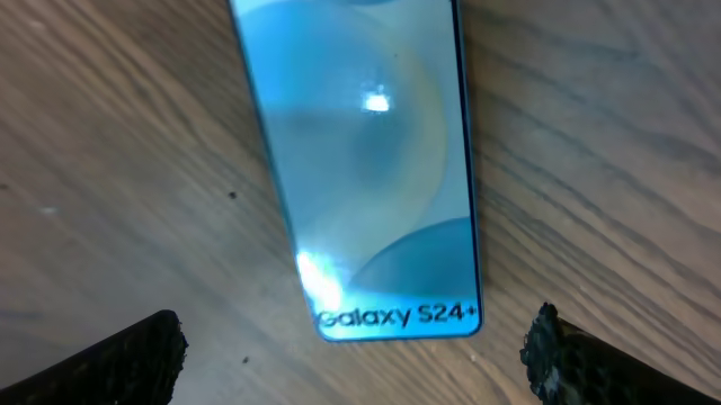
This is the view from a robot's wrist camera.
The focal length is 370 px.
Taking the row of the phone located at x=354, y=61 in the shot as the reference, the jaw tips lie below it.
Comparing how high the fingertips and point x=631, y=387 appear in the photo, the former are higher.
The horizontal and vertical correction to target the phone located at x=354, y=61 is 0.2cm to the left and 6.1cm up.
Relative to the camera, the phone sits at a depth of 12.0cm.
